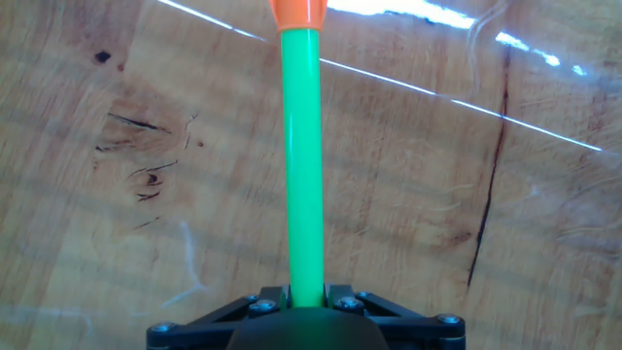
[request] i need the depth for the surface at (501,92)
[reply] Approximately 32.3 centimeters.
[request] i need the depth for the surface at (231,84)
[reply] Approximately 30.6 centimeters.
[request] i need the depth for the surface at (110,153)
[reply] Approximately 29.5 centimeters.
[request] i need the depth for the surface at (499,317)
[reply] Approximately 31.1 centimeters.
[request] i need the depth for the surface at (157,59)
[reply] Approximately 30.2 centimeters.
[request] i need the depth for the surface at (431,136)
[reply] Approximately 31.6 centimeters.
